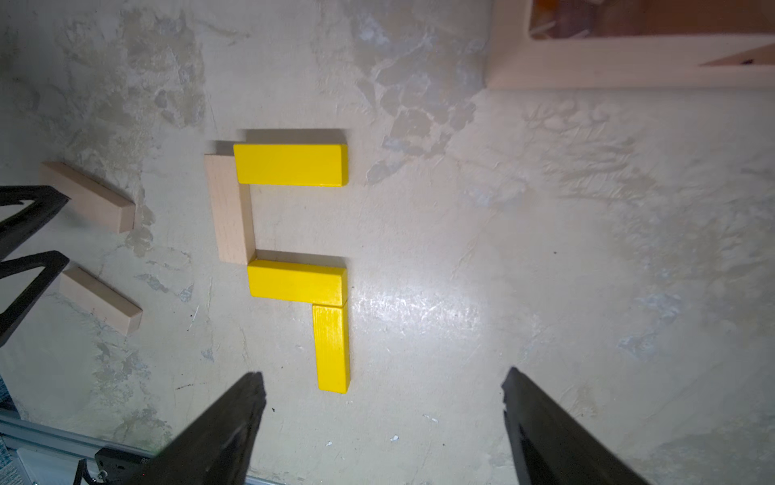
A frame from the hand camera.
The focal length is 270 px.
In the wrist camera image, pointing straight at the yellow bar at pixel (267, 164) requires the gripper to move up.
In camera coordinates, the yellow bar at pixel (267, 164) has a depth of twenty-two centimetres.
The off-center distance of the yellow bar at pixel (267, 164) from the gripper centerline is ten centimetres to the left.
